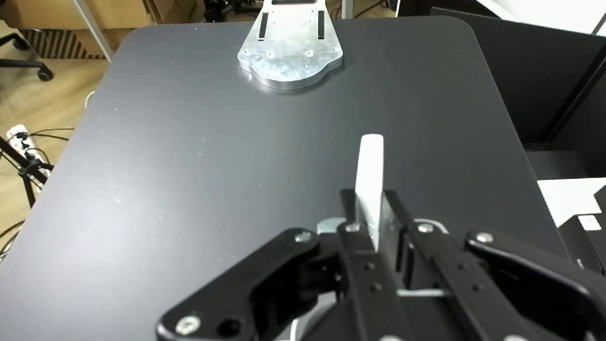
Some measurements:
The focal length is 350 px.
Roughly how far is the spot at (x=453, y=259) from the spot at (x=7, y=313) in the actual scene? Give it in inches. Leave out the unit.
20.6
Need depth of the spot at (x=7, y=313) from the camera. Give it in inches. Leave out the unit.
16.5
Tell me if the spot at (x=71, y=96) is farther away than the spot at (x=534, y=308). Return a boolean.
true
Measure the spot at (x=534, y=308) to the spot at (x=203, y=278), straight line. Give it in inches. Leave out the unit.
15.2
